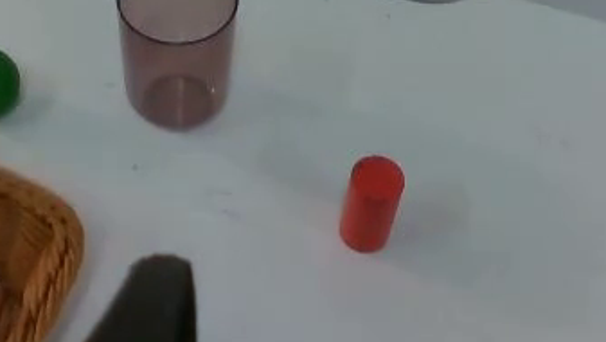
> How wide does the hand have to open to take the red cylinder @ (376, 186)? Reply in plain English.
The width of the red cylinder @ (376, 186) is 2.7 cm.
